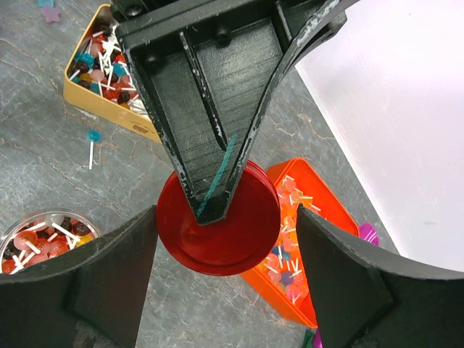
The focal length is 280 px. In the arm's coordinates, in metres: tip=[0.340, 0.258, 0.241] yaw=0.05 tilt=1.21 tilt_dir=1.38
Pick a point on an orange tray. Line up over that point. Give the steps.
Orange tray: at (297, 168)
Where the gripper would land: (227, 214)
Gap right in the picture ≈ 0.248 m
Gap up in the picture ≈ 0.114 m
Picture right, in the arm's axes = (cos(yaw), sin(yaw)) = (cos(0.05), sin(0.05)) = (0.999, 0.050)
Picture up, in the arm's axes = (-sin(yaw), cos(yaw)) = (-0.050, 0.999)
Move = gap right × picture right + gap up × picture up = 0.248 × (0.999, 0.050) + 0.114 × (-0.050, 0.999) = (0.242, 0.126) m
Target = tip + move = (0.340, 0.258) + (0.242, 0.126) = (0.582, 0.384) m
Length of the move = √(0.242² + 0.126²) = 0.273 m
Lined up before moving (within 0.02 m)? 0.273 ≥ 0.02, so no
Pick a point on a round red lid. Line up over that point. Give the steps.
Round red lid: at (228, 246)
Where the gripper would land: (227, 214)
Gap right in the picture ≈ -0.002 m
Gap up in the picture ≈ -0.016 m
Picture right, in the arm's axes = (cos(yaw), sin(yaw)) = (cos(0.05), sin(0.05)) = (0.999, 0.050)
Picture up, in the arm's axes = (-sin(yaw), cos(yaw)) = (-0.050, 0.999)
Move = gap right × picture right + gap up × picture up = -0.002 × (0.999, 0.050) + (-0.016) × (-0.050, 0.999) = (-0.001, -0.016) m
Target = tip + move = (0.340, 0.258) + (-0.001, -0.016) = (0.339, 0.242) m
Length of the move = √((-0.001)² + (-0.016)²) = 0.016 m
Lined up before moving (within 0.02 m)? 0.016 < 0.02, so yes
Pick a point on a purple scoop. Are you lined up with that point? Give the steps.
Purple scoop: at (367, 232)
Where the gripper would land: (227, 214)
Gap right in the picture ≈ 0.402 m
Gap up in the picture ≈ 0.016 m, after correcting for the viewing angle (in raw pixels, the point is below the landing spot)
Picture right, in the arm's axes = (cos(yaw), sin(yaw)) = (cos(0.05), sin(0.05)) = (0.999, 0.050)
Picture up, in the arm's axes = (-sin(yaw), cos(yaw)) = (-0.050, 0.999)
Move = gap right × picture right + gap up × picture up = 0.402 × (0.999, 0.050) + 0.016 × (-0.050, 0.999) = (0.401, 0.036) m
Target = tip + move = (0.340, 0.258) + (0.401, 0.036) = (0.741, 0.294) m
Length of the move = √(0.401² + 0.036²) = 0.403 m
Lined up (within 0.02 m)? 0.403 ≥ 0.02, so no
